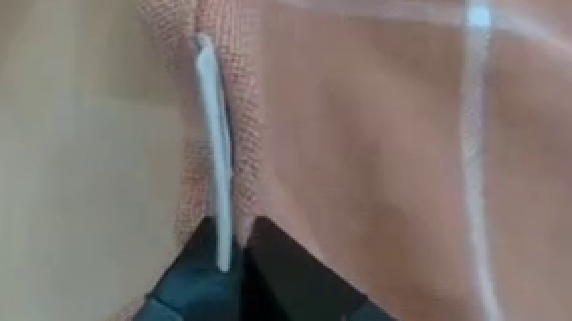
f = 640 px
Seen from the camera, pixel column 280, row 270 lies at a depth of 85 mm.
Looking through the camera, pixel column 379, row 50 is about 171 mm away.
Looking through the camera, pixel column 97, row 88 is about 176 mm away.
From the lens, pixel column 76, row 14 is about 181 mm away.
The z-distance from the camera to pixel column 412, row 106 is 169 mm.
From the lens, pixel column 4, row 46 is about 174 mm away.
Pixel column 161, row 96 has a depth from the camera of 179 mm.
